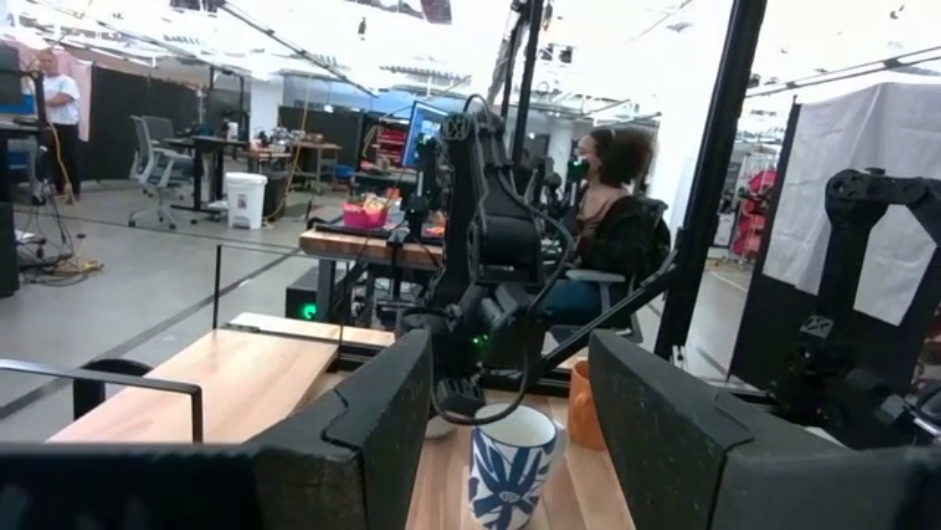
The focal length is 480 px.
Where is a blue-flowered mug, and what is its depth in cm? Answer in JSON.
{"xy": [505, 457], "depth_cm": 43.2}
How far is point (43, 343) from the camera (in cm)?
244.1
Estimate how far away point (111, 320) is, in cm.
281.9
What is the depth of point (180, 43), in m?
5.05
